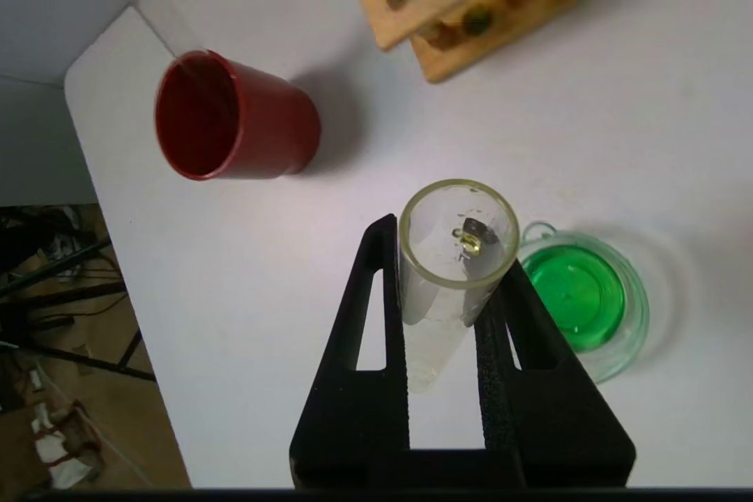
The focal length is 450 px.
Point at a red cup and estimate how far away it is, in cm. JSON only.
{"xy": [254, 145], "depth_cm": 28.6}
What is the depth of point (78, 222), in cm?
178.8
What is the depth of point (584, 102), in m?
0.272
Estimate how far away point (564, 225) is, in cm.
28.4
